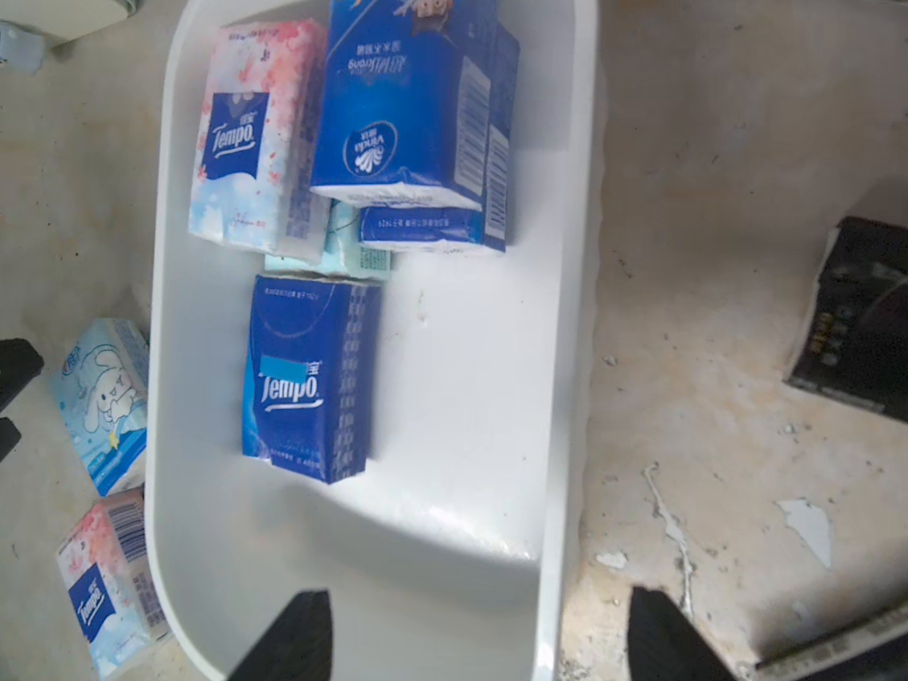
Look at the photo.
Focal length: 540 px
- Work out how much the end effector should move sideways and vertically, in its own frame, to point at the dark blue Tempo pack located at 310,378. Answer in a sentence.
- The gripper should go 5.8 centimeters to the left and 2.6 centimeters down.
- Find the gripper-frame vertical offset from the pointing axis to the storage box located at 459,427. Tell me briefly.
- It's 4.5 centimeters down in the gripper's frame.
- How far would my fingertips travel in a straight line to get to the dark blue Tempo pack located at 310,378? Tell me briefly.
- About 13.2 centimeters.
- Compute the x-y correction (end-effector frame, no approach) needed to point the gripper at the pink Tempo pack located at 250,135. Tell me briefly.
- Translate 7.0 centimeters to the left and 5.8 centimeters up.
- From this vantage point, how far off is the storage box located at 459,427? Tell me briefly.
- Its depth is about 21.6 centimeters.
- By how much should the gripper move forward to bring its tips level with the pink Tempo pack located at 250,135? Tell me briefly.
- Roughly 12.5 centimeters.
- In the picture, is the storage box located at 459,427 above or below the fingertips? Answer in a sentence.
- In the picture, the storage box located at 459,427 is above the fingertips.
